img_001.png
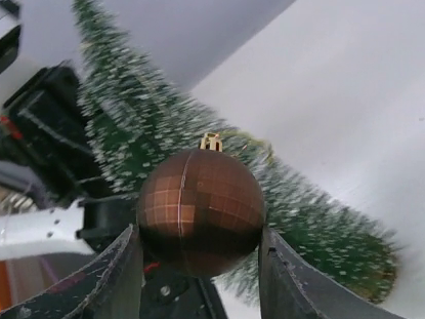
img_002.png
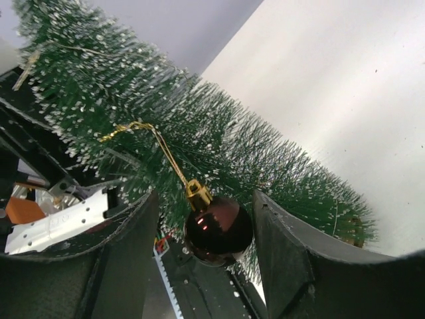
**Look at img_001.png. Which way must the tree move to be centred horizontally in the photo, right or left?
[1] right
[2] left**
1

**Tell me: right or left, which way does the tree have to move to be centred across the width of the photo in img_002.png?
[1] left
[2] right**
2

